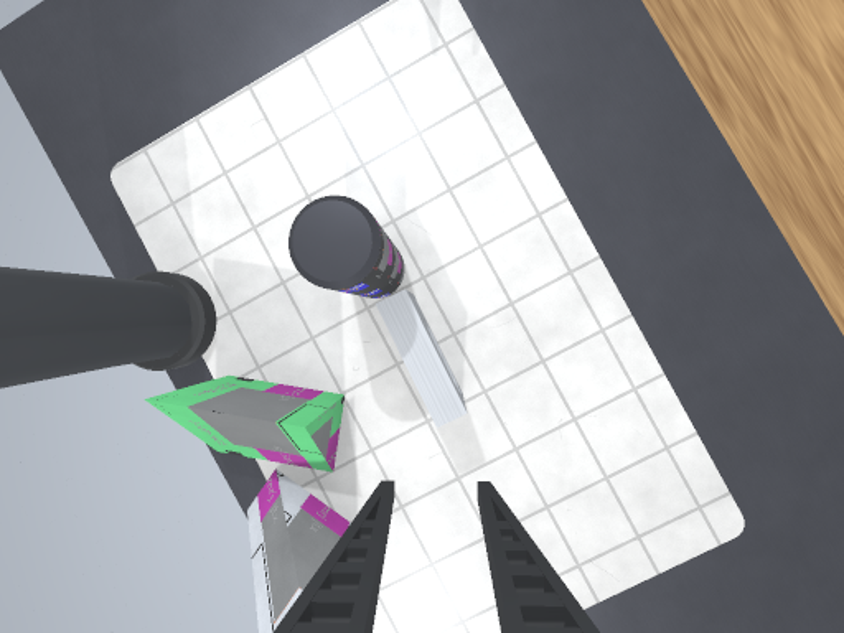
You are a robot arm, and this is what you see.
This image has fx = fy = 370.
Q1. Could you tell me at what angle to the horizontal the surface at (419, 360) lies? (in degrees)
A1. 0°.

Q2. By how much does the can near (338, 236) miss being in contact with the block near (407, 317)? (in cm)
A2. 0.8 centimeters.

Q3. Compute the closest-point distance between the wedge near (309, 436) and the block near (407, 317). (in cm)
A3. 7.3 centimeters.

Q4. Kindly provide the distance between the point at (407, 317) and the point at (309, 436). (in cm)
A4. 10.8 centimeters.

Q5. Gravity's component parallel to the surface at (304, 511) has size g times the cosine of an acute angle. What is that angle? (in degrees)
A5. 0°.

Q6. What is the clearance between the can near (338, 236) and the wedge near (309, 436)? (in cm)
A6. 9.2 centimeters.

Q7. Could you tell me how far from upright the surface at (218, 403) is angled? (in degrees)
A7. 1°.

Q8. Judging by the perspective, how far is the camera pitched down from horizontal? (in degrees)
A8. 86°.

